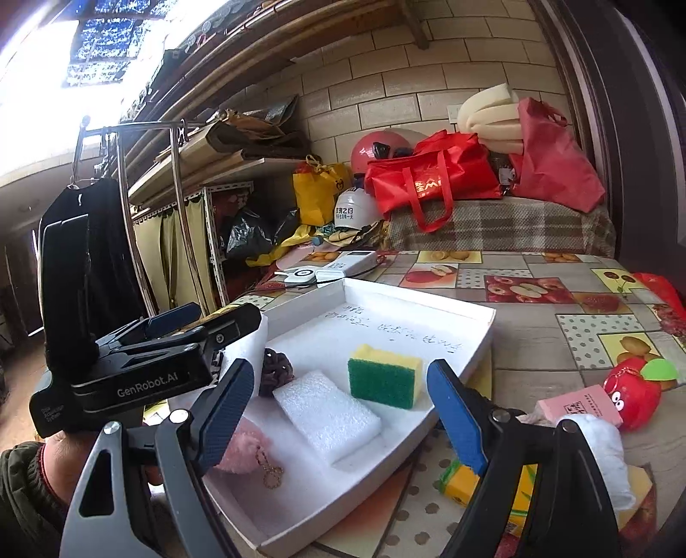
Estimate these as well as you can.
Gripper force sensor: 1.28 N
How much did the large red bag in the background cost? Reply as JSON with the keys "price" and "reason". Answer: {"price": null, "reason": "The photo doesn't show what the bag cost."}
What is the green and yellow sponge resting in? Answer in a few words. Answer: A shallow white box
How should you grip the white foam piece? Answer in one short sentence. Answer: Close the jaws gently on its sides, since soft foam dents easily.
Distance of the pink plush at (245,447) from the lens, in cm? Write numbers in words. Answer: fourteen centimetres
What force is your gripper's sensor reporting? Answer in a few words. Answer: 1.28 N
